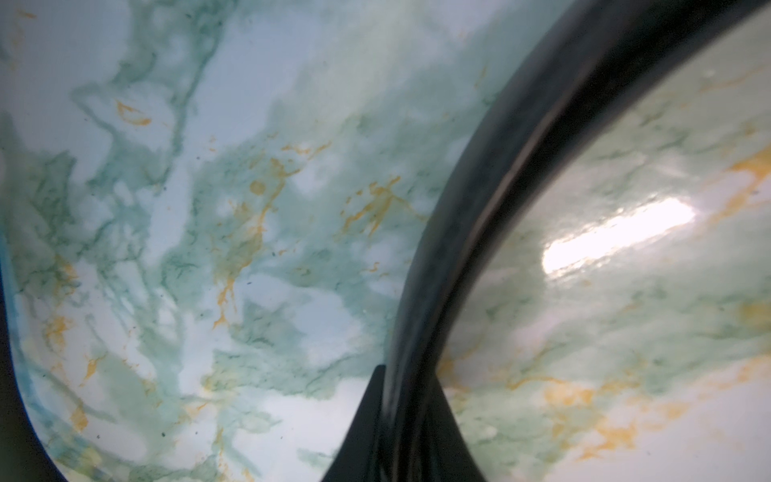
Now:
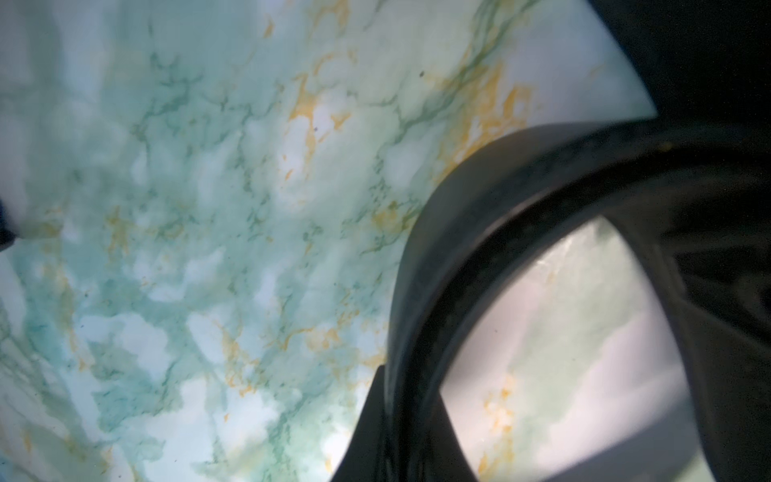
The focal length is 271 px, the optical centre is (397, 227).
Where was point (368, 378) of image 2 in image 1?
[594, 445]
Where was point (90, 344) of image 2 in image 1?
[248, 304]
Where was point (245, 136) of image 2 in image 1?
[650, 164]
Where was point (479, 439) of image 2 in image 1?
out of view
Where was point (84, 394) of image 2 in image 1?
[209, 347]
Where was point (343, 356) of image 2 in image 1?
[580, 417]
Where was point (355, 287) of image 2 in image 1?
[656, 362]
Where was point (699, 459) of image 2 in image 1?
out of view
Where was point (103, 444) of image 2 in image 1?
[200, 398]
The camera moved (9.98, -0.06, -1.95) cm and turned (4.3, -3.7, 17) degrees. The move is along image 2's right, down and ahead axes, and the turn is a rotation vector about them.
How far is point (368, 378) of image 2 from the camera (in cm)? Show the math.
Same point in image 1: (594, 445)
Lens distortion: small, but non-square pixels can throw off triangulation
Estimated depth ≈ 10.0 cm
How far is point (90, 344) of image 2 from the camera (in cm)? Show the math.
Same point in image 1: (248, 304)
Lens distortion: small
Corrected for the turn = (248, 304) rotated by (-4.3, 3.7, -17) degrees = (297, 362)
Parallax in x = 297 − 90 = 207 px
Pixels from centre = 297 − 397 = -100 px
Depth = (focal length × move right − pixels from centre × move ahead) ÷ parallax = (271 × 9.98 − (-100) × (-1.95)) ÷ 207 = (2704.58 − 195) ÷ 207 = 2509.58 ÷ 207 = 12.1 cm
